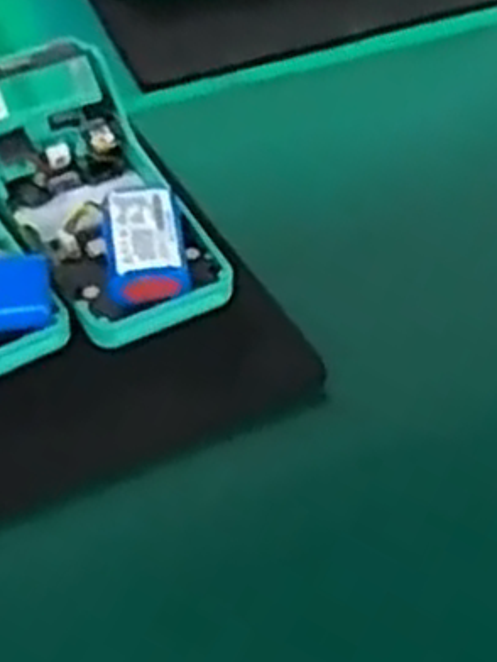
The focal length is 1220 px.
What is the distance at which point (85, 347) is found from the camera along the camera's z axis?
584mm

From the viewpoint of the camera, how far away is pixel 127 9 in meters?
0.858

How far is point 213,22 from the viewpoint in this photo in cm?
86.6

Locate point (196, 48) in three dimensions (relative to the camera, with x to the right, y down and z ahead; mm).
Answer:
(-33, -187, 857)

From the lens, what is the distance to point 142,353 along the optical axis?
0.584 meters

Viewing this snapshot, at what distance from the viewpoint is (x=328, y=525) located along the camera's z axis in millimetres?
818

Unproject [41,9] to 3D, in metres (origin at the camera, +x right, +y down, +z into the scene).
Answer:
(-0.139, -0.216, 0.886)

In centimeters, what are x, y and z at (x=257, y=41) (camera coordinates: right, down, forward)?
(0.8, -19.4, 86.4)

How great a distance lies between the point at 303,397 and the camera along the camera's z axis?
571 millimetres

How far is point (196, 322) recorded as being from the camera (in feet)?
1.939

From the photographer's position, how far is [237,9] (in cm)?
87.0

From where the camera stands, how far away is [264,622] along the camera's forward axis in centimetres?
80.5
